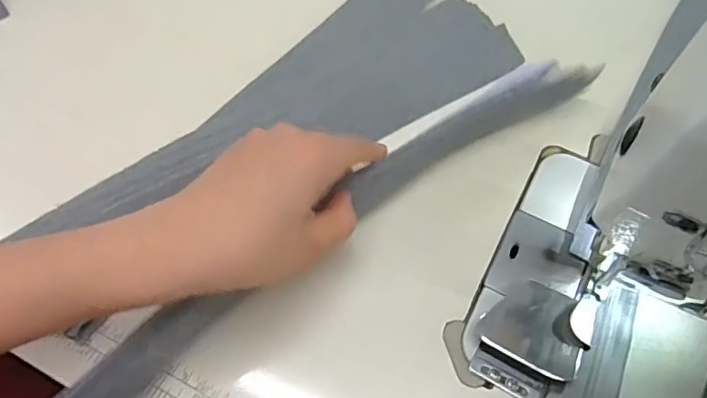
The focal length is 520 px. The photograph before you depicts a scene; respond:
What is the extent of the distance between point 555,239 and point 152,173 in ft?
0.89

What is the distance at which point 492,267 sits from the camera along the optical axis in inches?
13.49

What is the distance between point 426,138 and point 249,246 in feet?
0.50

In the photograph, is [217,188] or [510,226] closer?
[217,188]

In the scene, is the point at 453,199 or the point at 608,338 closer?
the point at 608,338

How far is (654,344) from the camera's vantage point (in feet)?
1.01

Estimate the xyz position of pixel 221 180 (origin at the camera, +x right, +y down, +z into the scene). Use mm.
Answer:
(-63, -9, 256)

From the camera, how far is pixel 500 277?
33.7cm

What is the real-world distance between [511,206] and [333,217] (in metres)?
0.14

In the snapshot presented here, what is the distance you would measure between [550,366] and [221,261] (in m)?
0.20

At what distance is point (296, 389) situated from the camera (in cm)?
30.5

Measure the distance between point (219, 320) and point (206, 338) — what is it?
0.01m

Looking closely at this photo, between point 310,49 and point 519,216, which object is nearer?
point 519,216

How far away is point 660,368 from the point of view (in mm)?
298

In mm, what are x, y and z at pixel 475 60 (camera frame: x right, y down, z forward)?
(99, -111, 422)

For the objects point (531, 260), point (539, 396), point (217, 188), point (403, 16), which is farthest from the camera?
point (403, 16)

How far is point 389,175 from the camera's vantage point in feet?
1.13

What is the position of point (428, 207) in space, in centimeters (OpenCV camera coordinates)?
(5.2, 0.6, 36.2)

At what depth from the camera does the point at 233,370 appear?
30.8cm

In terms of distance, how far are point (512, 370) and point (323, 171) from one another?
16.6 centimetres

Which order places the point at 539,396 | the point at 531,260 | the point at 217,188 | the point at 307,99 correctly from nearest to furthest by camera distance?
the point at 217,188, the point at 539,396, the point at 531,260, the point at 307,99

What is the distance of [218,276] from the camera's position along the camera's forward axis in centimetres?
24.8

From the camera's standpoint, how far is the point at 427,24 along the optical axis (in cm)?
43.2
